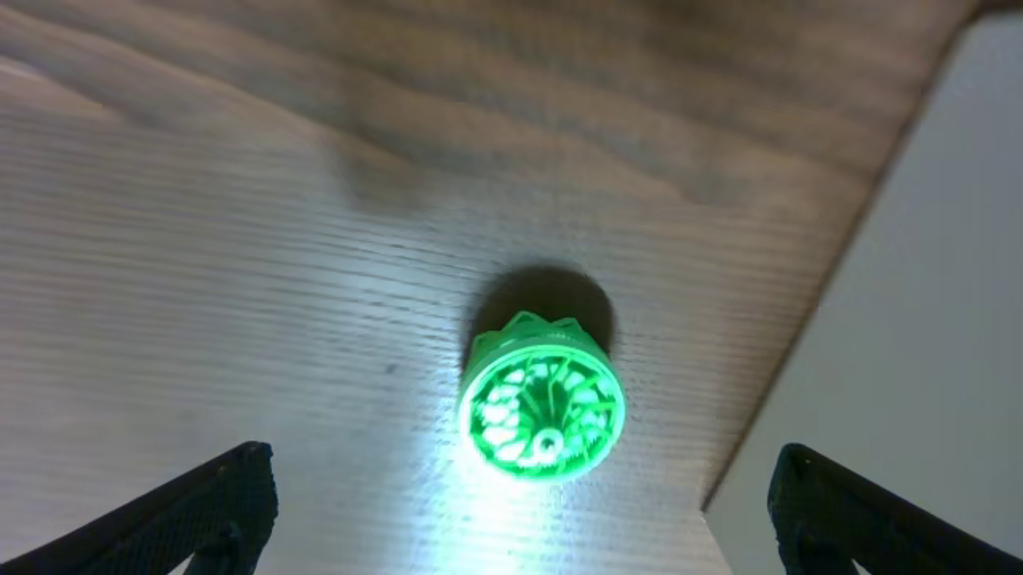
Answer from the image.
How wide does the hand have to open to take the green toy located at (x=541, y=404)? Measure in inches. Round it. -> About 2 in.
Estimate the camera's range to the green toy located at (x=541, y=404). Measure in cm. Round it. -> About 15 cm.
